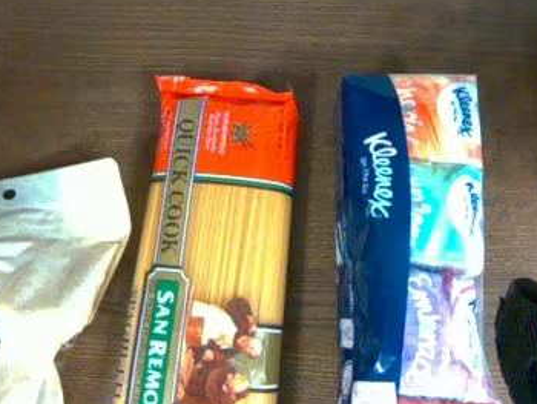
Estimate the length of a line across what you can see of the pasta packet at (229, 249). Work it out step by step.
True size ~ 8.1 cm
Edge pixels: (141, 241), (286, 255)
Size in pixels = sqrt((286 - 141)**2 + (255 - 241)**2) = 146 px
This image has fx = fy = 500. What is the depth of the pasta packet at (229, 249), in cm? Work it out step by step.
Distance from the camera = focal length * true size / size in pixels = 500 * 8.1 / 146 = 27.7 cm
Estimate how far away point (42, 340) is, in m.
0.246
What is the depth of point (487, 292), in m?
0.284
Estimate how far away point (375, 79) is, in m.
0.274
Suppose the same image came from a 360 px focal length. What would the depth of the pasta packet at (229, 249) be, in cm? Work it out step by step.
Distance from the camera = focal length * true size / size in pixels = 360 * 8.1 / 146 = 20.0 cm
